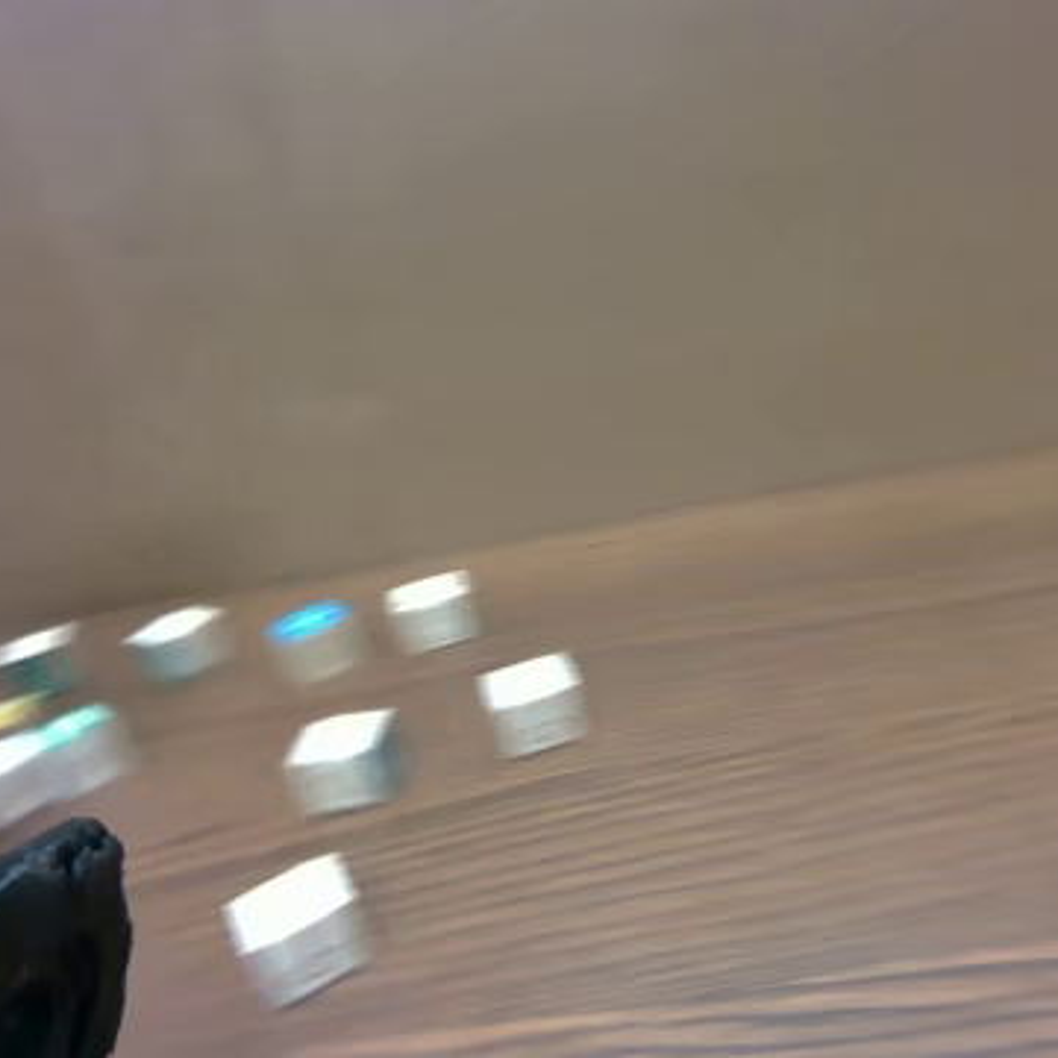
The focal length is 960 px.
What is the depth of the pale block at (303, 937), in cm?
32.5
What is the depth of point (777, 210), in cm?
55.7
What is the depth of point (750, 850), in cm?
35.0
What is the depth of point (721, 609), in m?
0.508
